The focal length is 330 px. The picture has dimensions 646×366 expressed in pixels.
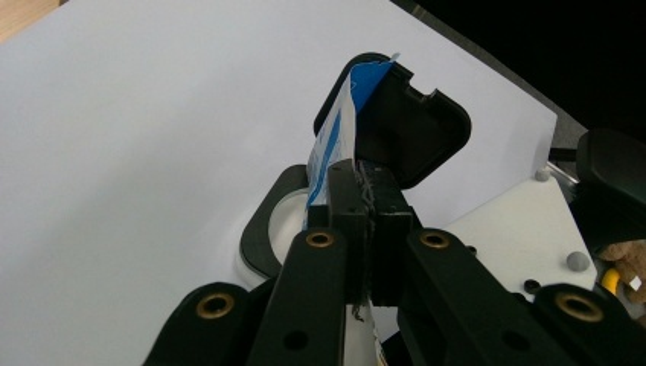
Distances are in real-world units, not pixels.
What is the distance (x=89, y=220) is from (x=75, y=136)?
7.0 cm

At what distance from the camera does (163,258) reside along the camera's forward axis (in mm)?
243

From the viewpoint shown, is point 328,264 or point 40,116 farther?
point 40,116

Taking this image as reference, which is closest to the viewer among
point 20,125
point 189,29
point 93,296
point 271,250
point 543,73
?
point 271,250

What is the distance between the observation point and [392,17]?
1.364ft

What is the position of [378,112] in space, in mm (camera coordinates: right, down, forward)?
(29, -38, 176)

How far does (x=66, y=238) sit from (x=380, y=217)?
24.4cm

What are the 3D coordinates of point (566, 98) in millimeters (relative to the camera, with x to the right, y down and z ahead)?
(454, -159, 613)

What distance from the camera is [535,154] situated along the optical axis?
402mm

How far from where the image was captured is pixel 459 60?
1.393ft

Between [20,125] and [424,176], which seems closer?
[424,176]

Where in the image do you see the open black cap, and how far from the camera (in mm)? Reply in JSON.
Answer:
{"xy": [412, 130], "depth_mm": 174}

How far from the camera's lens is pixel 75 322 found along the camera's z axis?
21.4 cm

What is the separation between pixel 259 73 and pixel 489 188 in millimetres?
272

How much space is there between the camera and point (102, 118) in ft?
0.877

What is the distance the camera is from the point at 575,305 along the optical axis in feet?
0.198

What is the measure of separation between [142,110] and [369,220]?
263mm

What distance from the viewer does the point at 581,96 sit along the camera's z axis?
598 mm

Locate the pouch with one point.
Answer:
(331,138)
